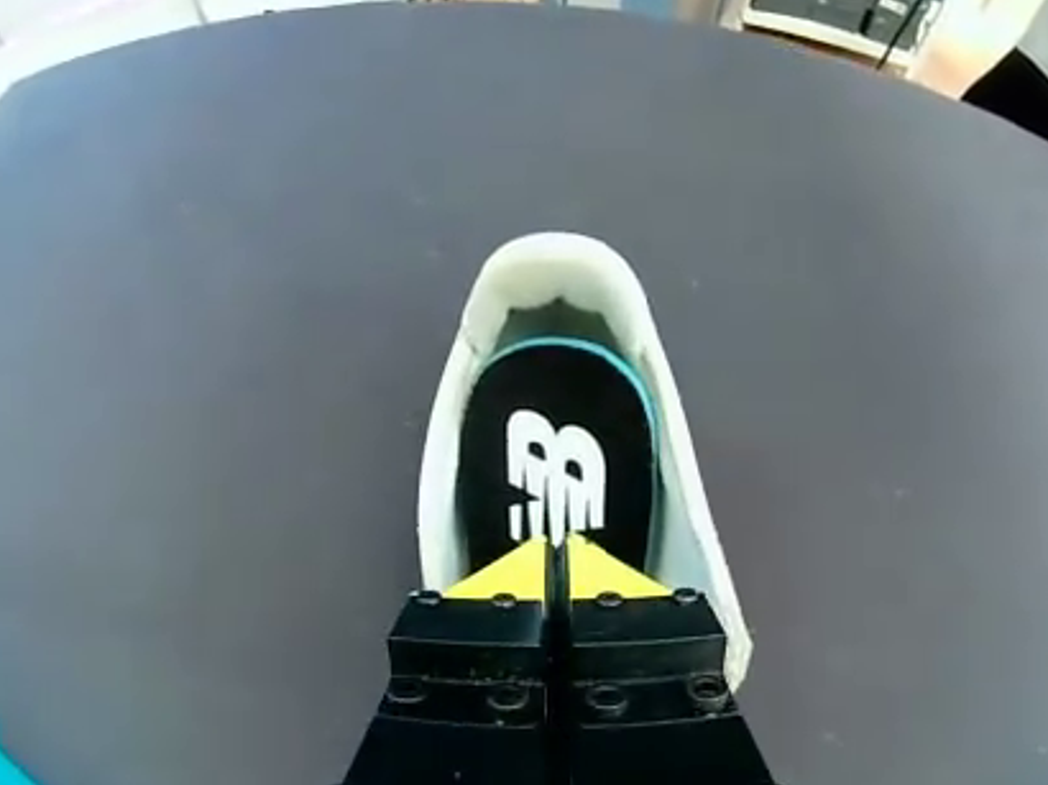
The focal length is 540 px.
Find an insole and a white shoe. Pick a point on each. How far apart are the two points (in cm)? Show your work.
Insole: pixel (555, 458), depth: about 15.6 cm
White shoe: pixel (550, 287), depth: about 14.2 cm
Gap in the image plane: about 4.9 cm
Depth gap = 15.6 - 14.2 = 1.4 cm
Total distance = sqrt(gap in the image plane^2 + depth gap^2) = sqrt(4.9^2 + 1.4^2) = 5.1 cm
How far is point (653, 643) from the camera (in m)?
0.069
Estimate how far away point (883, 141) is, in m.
0.341
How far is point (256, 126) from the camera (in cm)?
32.1
